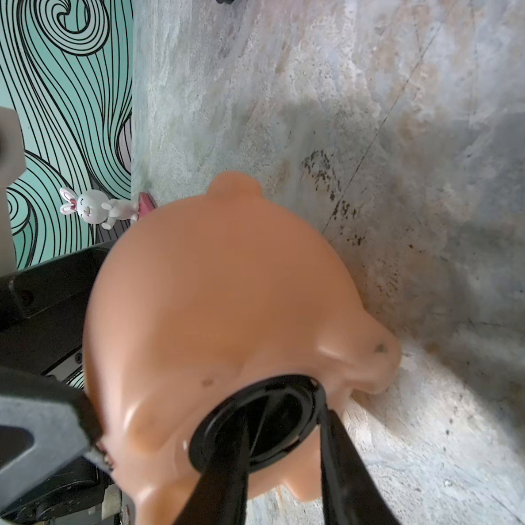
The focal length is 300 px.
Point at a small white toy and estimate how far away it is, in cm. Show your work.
Pixel: (99, 210)
Endpoints: (91, 223), (102, 192)
Apparent span = sqrt((102 - 91)^2 + (223 - 192)^2) = 33 px
True span: about 4.3 cm
Distance = focal length * true span / apparent span = 300 * 4.3 / 33 = 39.1 cm
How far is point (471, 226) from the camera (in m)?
0.100
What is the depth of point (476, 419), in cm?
10.0
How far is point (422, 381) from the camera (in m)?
0.114
